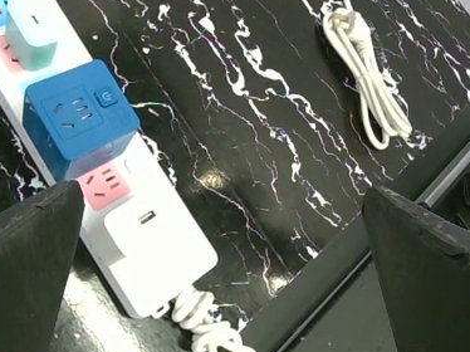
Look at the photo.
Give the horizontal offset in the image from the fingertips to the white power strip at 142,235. left by 55 millimetres
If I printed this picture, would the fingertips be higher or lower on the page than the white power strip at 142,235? higher
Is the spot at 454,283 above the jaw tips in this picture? no
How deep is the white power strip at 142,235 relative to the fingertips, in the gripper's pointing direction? approximately 74 millimetres
